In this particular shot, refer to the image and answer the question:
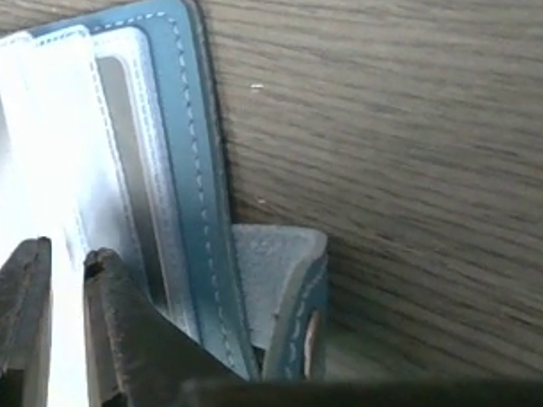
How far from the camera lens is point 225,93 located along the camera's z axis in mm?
128

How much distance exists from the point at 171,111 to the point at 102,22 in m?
0.024

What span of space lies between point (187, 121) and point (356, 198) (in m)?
0.031

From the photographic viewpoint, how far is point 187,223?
0.439 ft

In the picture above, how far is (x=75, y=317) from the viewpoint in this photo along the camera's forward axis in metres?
0.154

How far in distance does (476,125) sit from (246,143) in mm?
38

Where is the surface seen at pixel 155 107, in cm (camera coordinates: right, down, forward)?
(-2.0, -1.7, 13.3)

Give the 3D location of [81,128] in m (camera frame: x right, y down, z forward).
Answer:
(-0.036, -0.014, 0.142)

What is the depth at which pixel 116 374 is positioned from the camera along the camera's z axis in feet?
0.275

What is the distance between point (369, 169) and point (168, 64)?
39mm

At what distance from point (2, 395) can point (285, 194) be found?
2.39 inches

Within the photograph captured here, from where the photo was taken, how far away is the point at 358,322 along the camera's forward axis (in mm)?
124

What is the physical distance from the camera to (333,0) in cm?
11.1

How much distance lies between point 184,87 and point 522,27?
53mm

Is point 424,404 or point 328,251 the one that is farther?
point 328,251

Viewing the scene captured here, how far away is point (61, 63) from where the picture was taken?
14.1 centimetres

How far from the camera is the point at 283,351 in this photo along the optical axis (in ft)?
0.394

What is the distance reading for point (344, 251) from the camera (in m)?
0.123

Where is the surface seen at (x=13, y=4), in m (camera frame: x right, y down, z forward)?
(-0.056, -0.044, 0.159)
